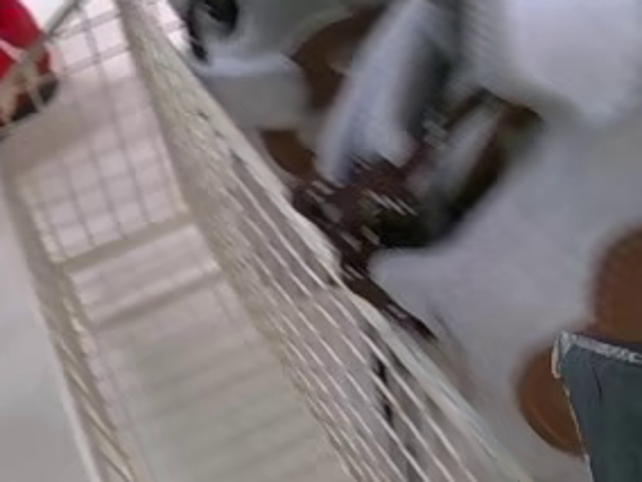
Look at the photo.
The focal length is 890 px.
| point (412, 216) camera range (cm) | 14.3 |
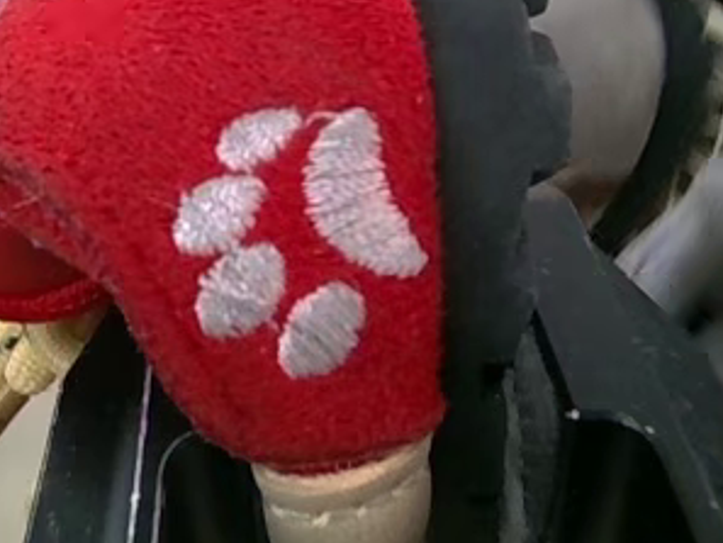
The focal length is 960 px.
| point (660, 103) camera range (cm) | 20.2 |
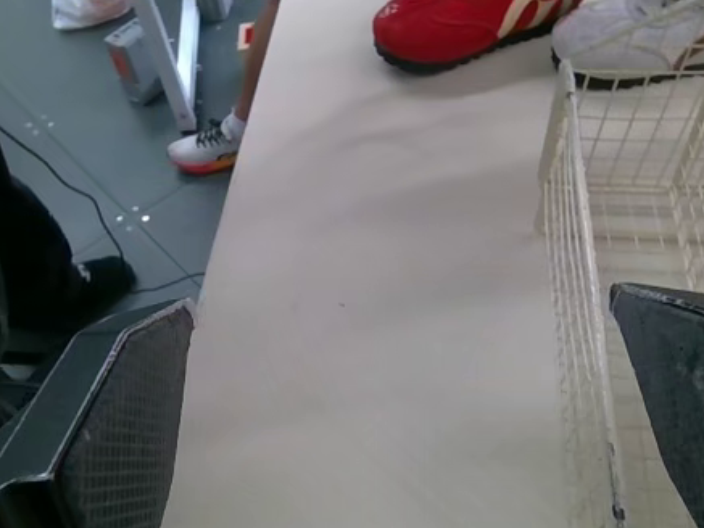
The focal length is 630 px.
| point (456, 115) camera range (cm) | 41.9 |
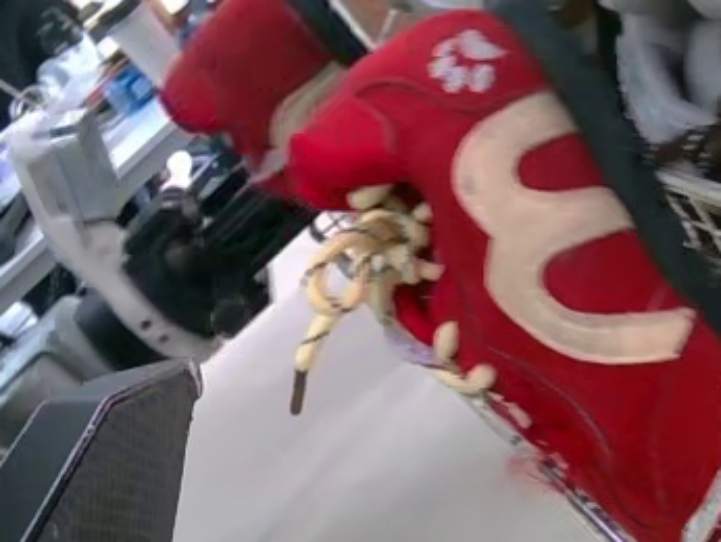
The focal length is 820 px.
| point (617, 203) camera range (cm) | 17.5 |
